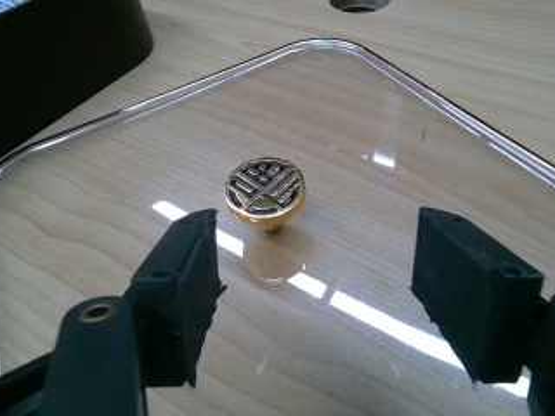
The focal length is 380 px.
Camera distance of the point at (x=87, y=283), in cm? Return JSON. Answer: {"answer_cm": 16.5}
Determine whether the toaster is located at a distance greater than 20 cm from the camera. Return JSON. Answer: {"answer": null}
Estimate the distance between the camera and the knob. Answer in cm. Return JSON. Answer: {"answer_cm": 15.1}
